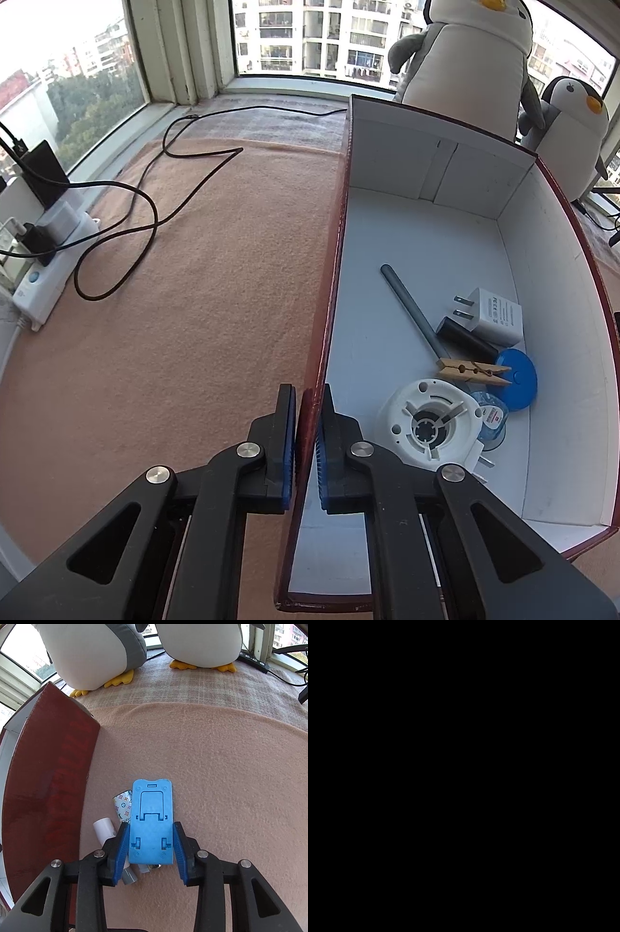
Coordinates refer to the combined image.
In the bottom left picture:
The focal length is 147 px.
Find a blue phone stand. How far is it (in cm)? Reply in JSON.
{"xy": [151, 823], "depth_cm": 12.0}
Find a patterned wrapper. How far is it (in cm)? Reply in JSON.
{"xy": [122, 804], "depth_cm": 14.1}
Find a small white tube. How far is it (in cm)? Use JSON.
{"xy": [105, 829], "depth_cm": 13.4}
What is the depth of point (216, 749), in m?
0.13
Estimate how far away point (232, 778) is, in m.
0.12
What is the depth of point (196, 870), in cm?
6.8
